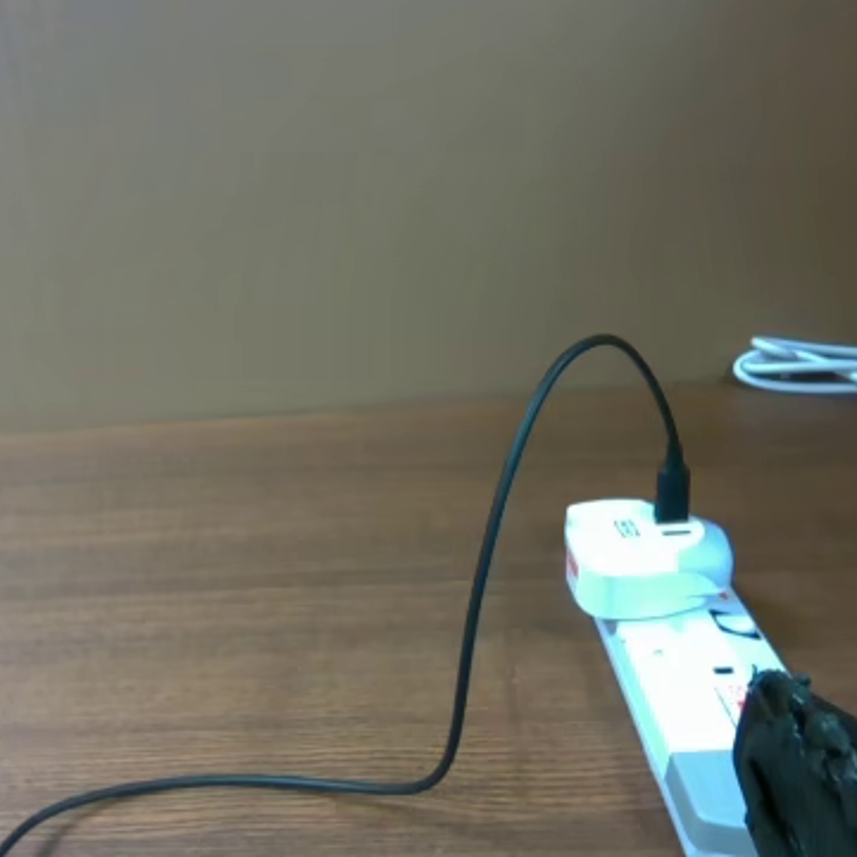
- Would a 8 centimeters advance of the TCP along its approach vector fall short of the socket near column 696, row 691?
- yes
- Is the socket near column 696, row 691 left or right of the robot hand?
- Confirmed: right.
- Could you estimate how far the white adapter near column 639, row 553 is from the fingertips of the gripper?
- My estimate: 26.6 centimeters.
